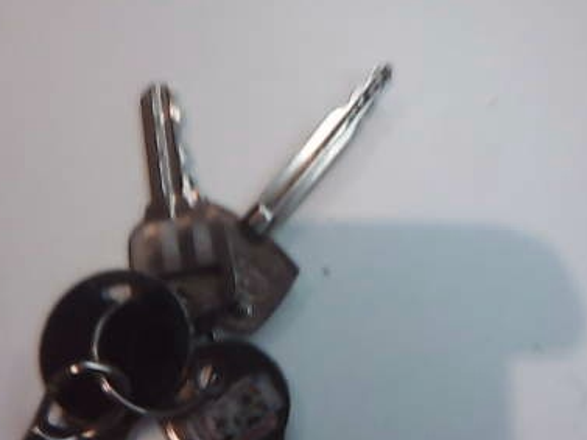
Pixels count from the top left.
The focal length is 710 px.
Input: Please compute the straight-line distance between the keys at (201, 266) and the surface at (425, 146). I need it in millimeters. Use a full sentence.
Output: In the real scene, the keys at (201, 266) and the surface at (425, 146) are separated by 53 millimeters, point to point.
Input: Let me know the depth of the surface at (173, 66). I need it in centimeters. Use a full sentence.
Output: The camera is separated from the surface at (173, 66) by 15 centimeters.
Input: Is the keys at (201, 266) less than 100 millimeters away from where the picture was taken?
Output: No
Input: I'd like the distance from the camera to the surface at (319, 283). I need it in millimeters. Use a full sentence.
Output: Along the camera's viewing axis, the surface at (319, 283) is 140 millimeters out.
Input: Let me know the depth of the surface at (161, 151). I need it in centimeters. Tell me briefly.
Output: The surface at (161, 151) is at a depth of 15 centimeters.
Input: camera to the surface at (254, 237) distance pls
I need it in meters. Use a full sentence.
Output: From the viewpoint of this photo, the surface at (254, 237) is 0.14 meters away.
